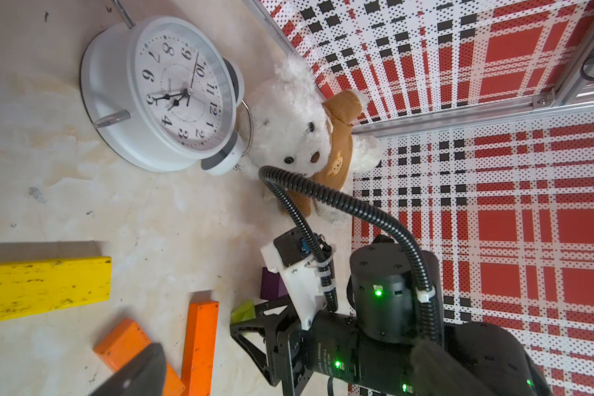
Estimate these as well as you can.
Operator: If the clock were pushed sideways toward the image's middle, would it go left or right?
Robot: Right
Operator: Does a leftward nudge carry the clock away from the centre or toward the centre of the image?
Robot: Away from the centre
Operator: On which side of the orange bar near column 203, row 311, right or left as the camera sees it, should a brace go so it doesn't tip when the gripper pulls it sideways?
Robot: Right
Operator: If the photo is trimmed a little at a time from the top, which of the clock or the orange bar gets cut off first?
Robot: The clock
